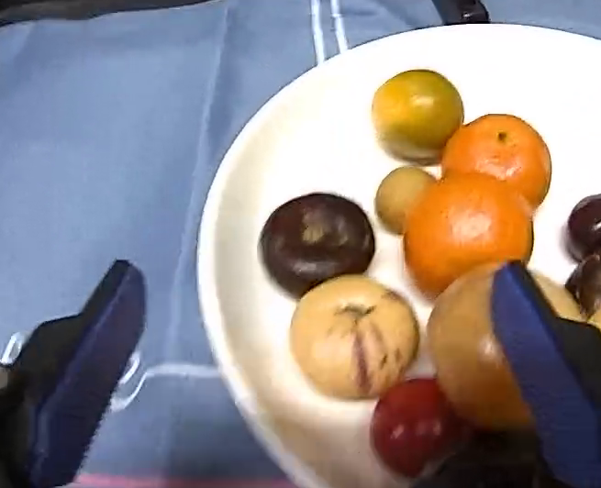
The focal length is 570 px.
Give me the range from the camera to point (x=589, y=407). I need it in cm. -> 7.5 centimeters
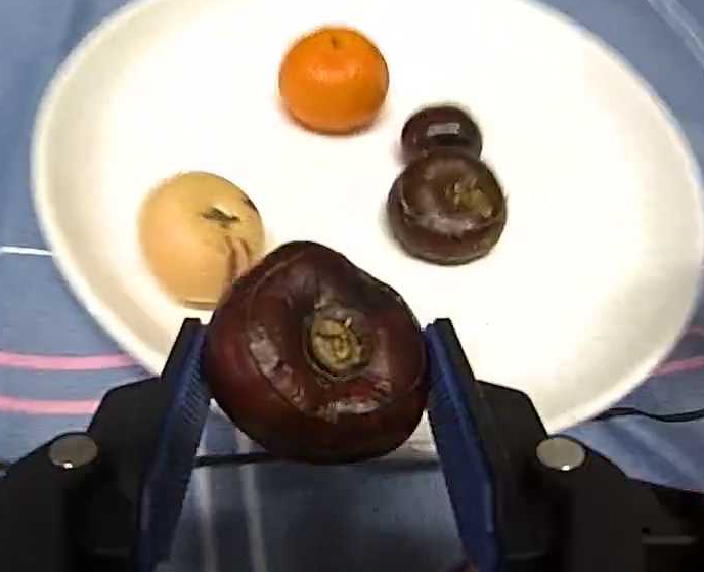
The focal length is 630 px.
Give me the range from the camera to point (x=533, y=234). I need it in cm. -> 23.7 centimeters
